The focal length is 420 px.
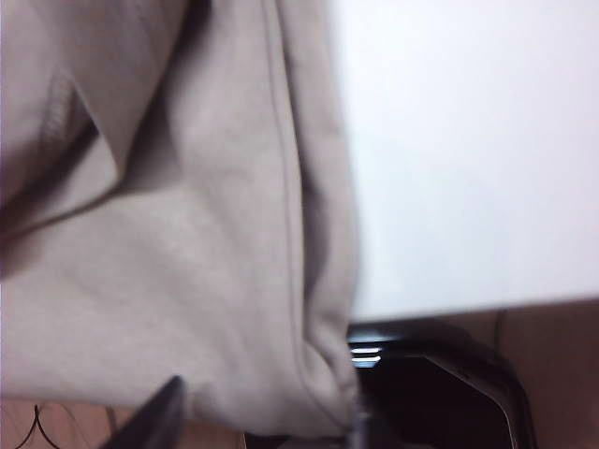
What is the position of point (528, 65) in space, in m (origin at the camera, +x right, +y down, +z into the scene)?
(0.042, -0.030, 0.080)

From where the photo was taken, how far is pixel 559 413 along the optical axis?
2.463ft

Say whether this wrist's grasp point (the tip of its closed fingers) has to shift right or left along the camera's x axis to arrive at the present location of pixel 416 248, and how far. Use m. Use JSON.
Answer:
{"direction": "right", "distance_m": 0.033}

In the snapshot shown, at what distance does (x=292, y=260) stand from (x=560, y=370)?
83.9 centimetres

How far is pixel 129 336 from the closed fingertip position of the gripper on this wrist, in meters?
0.05

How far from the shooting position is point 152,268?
0.12 metres

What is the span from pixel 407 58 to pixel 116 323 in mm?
103

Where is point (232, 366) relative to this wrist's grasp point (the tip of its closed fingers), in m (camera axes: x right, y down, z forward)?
(-0.008, -0.004, 0.003)

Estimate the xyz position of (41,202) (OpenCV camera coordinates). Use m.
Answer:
(-0.081, -0.006, 0.132)

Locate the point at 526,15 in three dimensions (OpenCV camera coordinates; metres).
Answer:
(0.041, -0.039, 0.080)

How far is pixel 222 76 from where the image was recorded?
0.10 metres

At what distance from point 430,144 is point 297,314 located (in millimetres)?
45

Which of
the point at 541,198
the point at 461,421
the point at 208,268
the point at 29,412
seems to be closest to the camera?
the point at 541,198

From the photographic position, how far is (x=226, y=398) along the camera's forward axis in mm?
98

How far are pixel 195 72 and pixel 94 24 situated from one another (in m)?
0.02

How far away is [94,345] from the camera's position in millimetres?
123

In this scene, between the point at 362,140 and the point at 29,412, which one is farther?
the point at 29,412

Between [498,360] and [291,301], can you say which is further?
[498,360]

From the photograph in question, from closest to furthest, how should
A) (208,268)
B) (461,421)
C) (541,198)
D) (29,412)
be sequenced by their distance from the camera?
(541,198)
(208,268)
(461,421)
(29,412)

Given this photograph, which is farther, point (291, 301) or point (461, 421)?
point (461, 421)

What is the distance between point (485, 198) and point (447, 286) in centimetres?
2.0

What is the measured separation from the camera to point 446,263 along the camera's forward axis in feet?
0.30

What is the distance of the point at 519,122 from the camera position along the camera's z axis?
8.2cm

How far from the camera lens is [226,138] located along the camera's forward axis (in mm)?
97

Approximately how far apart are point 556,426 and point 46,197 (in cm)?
89.2

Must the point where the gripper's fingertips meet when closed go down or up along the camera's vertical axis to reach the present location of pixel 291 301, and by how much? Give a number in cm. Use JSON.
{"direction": "up", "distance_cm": 2.1}

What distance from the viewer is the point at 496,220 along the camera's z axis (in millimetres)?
85
